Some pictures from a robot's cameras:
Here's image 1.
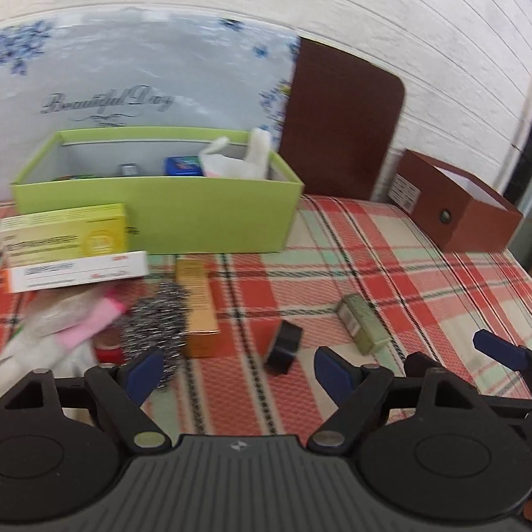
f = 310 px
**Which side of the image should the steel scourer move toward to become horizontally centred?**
right

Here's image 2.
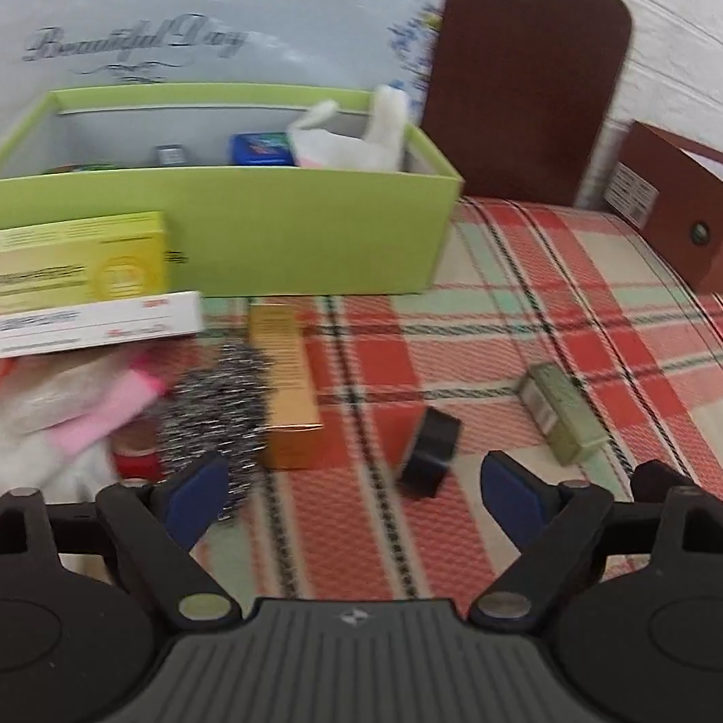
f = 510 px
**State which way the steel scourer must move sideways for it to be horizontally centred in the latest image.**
right

